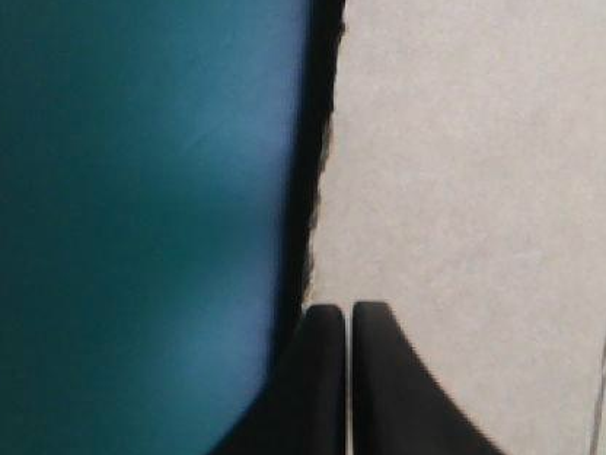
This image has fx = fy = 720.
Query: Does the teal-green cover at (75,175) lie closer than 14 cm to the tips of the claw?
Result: Yes
